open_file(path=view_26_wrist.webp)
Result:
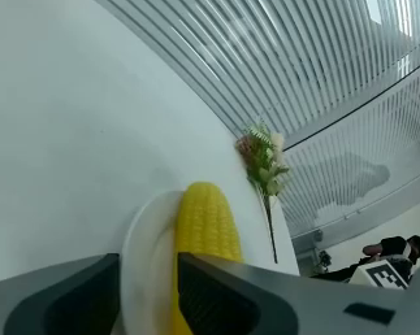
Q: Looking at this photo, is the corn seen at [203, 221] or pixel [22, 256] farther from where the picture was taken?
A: corn seen at [203, 221]
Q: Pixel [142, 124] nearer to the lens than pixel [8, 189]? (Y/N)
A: N.
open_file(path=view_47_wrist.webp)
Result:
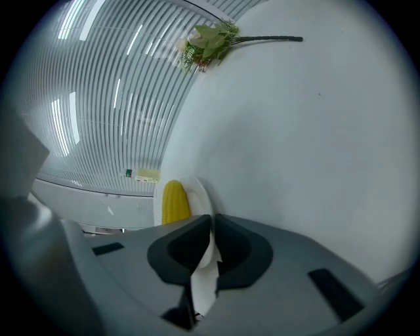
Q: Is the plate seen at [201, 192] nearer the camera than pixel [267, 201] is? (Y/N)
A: N.
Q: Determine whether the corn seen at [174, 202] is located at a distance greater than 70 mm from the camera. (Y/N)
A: Y.
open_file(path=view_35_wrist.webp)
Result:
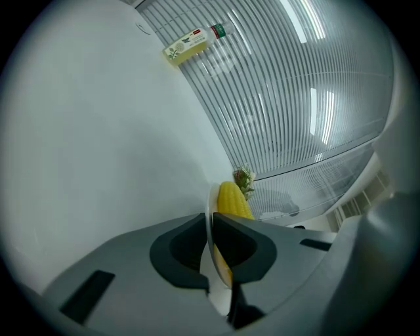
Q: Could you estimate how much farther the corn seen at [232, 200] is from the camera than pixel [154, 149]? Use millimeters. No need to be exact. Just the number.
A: 26
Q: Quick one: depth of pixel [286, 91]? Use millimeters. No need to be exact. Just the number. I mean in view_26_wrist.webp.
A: 501
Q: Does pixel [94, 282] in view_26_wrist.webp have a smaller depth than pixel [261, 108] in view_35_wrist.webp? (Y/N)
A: Y.
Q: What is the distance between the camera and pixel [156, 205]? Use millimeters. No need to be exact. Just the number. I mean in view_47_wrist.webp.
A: 552
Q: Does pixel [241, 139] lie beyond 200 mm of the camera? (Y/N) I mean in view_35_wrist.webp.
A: Y.
